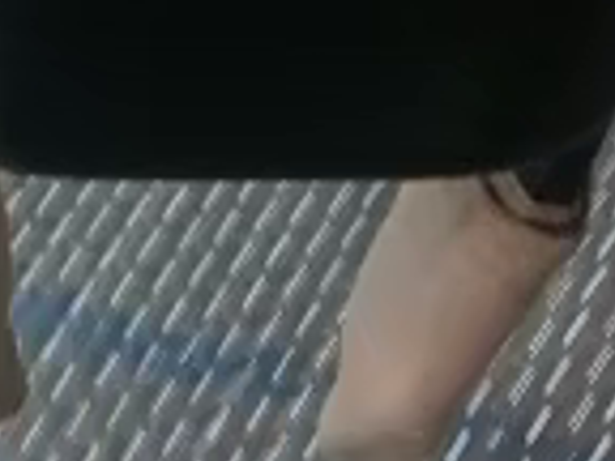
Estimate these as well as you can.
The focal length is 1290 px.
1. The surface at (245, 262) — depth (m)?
0.444
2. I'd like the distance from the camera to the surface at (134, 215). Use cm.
44.9
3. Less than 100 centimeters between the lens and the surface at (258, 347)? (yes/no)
Yes.
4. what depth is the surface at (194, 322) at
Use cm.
42.7
